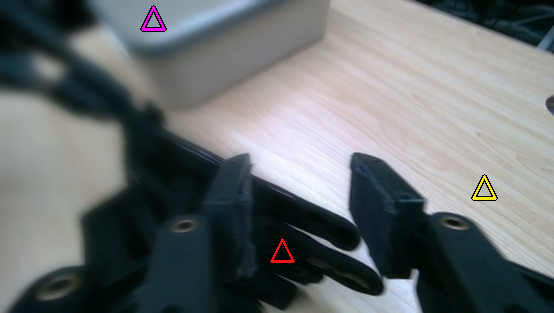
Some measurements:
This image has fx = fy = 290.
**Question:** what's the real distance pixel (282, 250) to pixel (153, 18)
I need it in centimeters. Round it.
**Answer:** 38 centimetres

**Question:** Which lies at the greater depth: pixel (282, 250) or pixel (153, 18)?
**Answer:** pixel (153, 18)

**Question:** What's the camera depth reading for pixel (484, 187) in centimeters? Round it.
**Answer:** 25 centimetres

